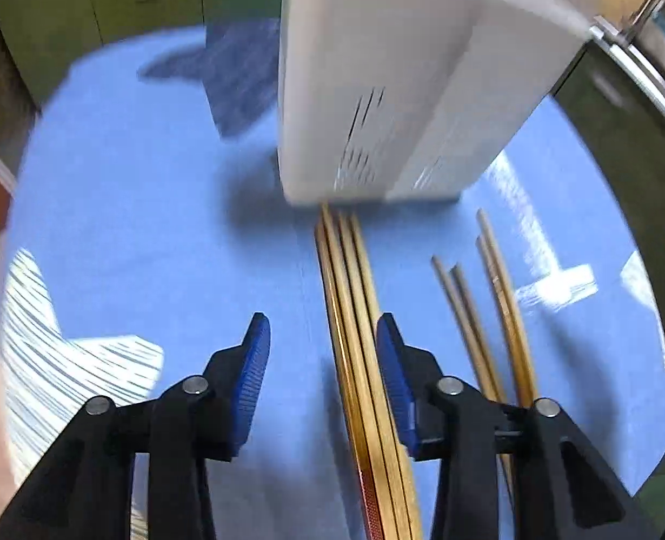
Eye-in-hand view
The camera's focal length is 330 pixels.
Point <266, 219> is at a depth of 20.2 centimeters.
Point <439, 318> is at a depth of 19.7 centimeters.
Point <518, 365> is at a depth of 19.0 centimeters.
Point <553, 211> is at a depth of 25.1 centimeters.
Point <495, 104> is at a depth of 13.5 centimeters.
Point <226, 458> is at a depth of 6.6 centimeters.
